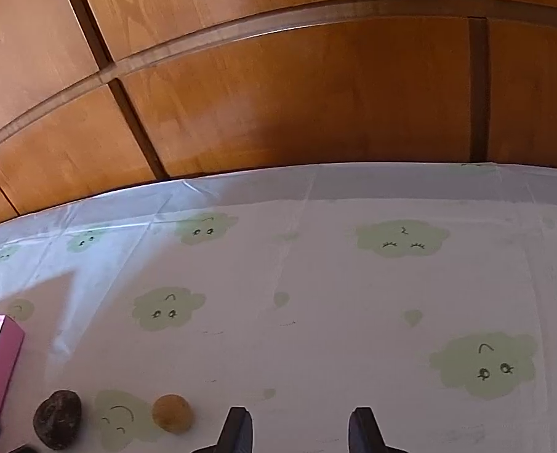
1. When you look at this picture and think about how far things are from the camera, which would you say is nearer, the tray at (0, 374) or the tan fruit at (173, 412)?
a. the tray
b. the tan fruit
b
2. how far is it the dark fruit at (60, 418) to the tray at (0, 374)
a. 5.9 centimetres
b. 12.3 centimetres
b
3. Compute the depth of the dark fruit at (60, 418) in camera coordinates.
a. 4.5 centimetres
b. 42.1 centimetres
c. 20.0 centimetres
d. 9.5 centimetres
c
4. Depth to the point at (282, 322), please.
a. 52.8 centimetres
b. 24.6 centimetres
b
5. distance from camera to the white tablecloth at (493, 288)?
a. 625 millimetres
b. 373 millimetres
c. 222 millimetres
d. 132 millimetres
c
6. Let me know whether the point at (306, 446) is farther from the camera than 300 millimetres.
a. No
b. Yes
a
